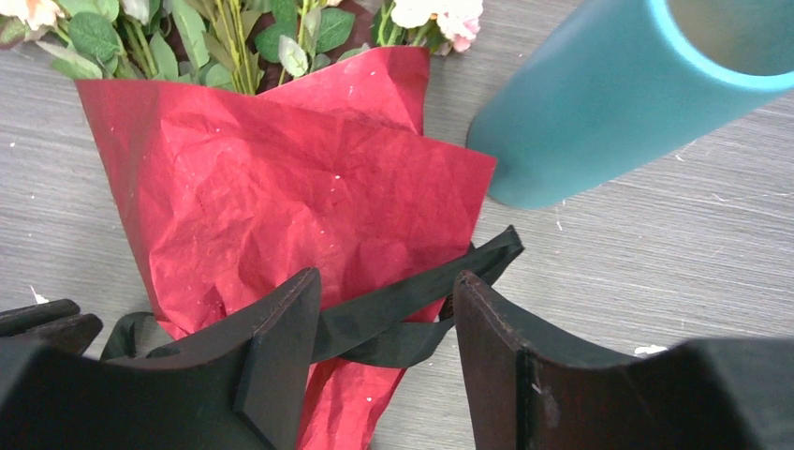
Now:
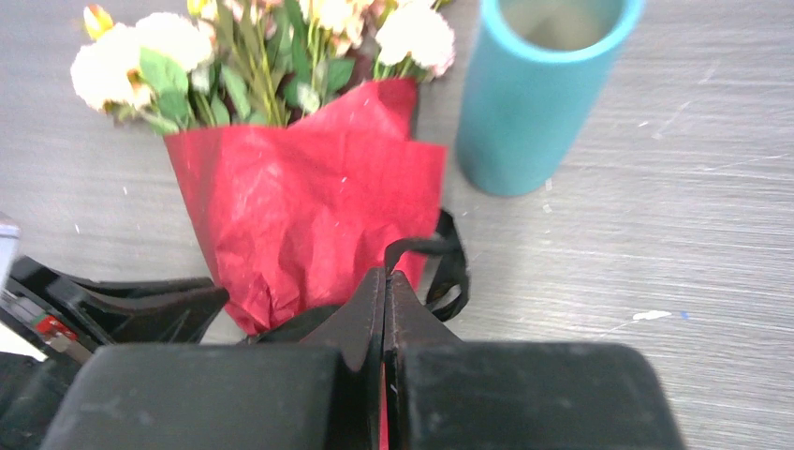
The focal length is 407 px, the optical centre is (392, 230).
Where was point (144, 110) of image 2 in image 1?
[46, 34]
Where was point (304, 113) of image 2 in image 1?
[284, 76]
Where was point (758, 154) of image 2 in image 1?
[770, 189]
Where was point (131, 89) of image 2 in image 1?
[25, 3]
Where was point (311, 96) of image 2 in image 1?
[296, 54]
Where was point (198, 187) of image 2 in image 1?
[131, 162]
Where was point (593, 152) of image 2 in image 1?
hidden
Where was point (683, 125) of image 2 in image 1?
[704, 148]
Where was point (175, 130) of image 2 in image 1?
[94, 73]
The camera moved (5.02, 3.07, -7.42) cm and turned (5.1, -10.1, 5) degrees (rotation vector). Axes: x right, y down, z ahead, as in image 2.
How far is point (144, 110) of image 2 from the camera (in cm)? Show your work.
Same point in image 1: (46, 34)
Lens distortion: small
Corrected for the turn = (46, 34) rotated by (-5.1, 10.1, -5) degrees = (151, 120)
Shift in y = 120 − 110 = 10 px
Pixels from centre = 120 − 230 = -110 px
Depth = (focal length × move down − pixels from centre × move ahead) / shift = (407 × 3.07 − (-110) × (-7.42)) / 10 = (1249.49 − 816.2) / 10 = 433.29 / 10 = 43.3 cm
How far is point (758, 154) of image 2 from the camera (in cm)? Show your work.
Same point in image 1: (770, 189)
Lens distortion: small
Corrected for the turn = (770, 189) rotated by (-5.1, 10.1, -5) degrees = (922, 178)
Shift in x = 922 − 758 = 164 px
Pixels from centre = 922 − 392 = 530 px
Depth = (focal length × move right − pixels from centre × move ahead) / shift = (407 × 5.02 − 530 × (-7.42)) / 164 = (2043.14 − (-3932.6)) / 164 = 5975.74 / 164 = 36.4 cm
